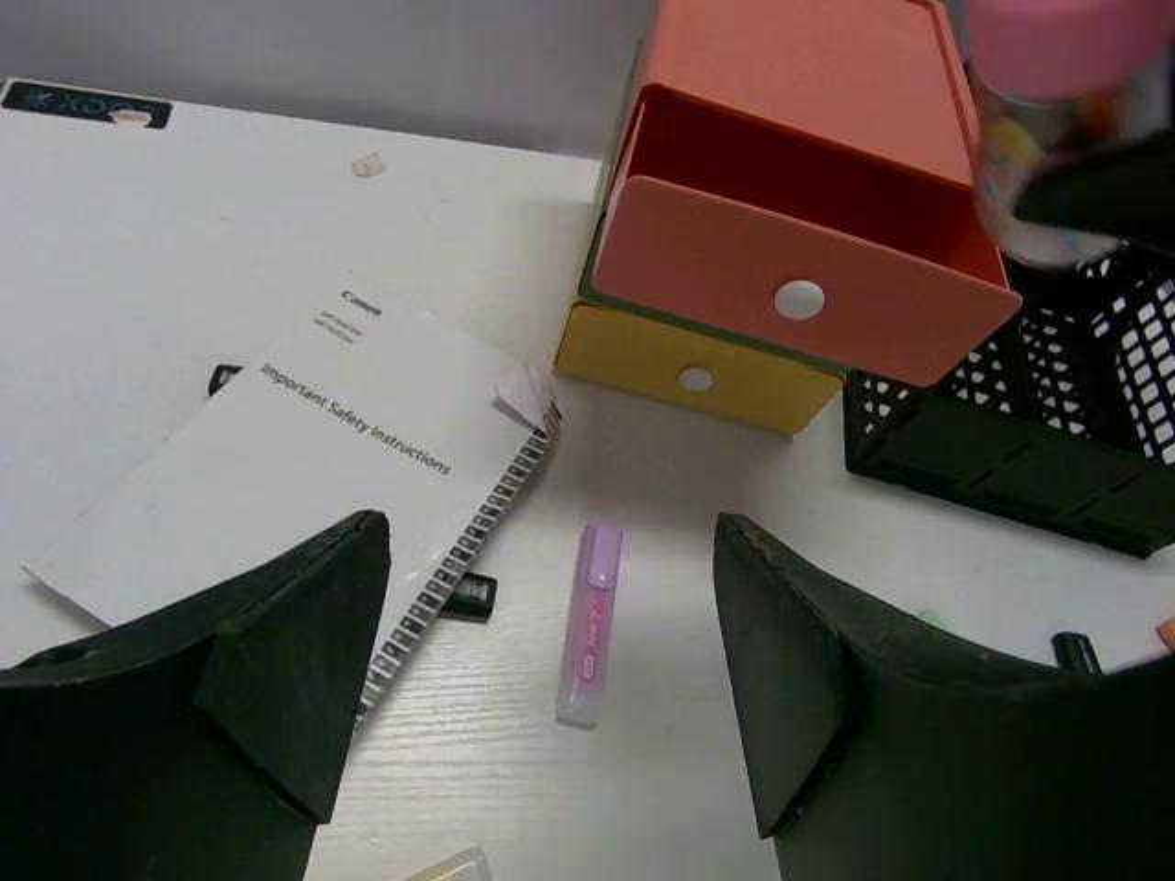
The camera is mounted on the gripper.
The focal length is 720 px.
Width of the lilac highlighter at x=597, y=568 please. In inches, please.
around 1.0 inches
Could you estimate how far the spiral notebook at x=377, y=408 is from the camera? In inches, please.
around 17.1 inches
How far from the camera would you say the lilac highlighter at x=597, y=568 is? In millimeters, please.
around 421 millimeters
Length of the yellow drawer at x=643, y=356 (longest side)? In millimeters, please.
around 187 millimeters
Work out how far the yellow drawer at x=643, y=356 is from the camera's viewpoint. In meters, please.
around 0.483 meters
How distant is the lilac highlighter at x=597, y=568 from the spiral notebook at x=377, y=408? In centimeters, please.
around 16.3 centimeters
